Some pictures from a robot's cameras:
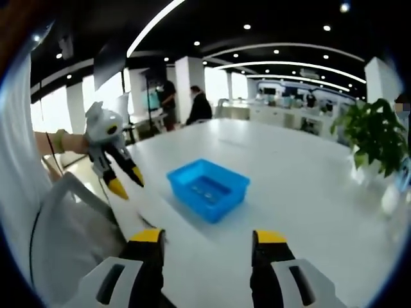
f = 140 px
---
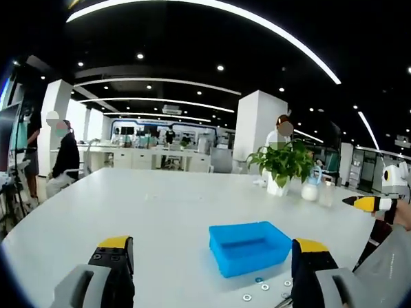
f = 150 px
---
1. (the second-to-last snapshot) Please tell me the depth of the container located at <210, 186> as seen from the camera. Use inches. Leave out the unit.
14.2
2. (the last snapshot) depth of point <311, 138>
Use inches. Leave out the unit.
171.1
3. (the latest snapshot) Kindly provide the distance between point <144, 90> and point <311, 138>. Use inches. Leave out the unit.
236.5
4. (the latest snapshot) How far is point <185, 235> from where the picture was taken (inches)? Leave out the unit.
13.2
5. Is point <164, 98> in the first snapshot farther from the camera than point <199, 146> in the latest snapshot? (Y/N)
N
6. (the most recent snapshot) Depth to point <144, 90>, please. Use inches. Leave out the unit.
156.7
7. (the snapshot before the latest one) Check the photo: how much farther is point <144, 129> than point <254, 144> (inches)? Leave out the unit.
76.2
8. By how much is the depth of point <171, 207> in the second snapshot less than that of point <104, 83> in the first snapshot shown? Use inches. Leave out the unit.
6.7
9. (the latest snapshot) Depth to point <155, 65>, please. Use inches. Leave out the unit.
103.9
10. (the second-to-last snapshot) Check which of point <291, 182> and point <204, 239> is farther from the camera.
point <291, 182>
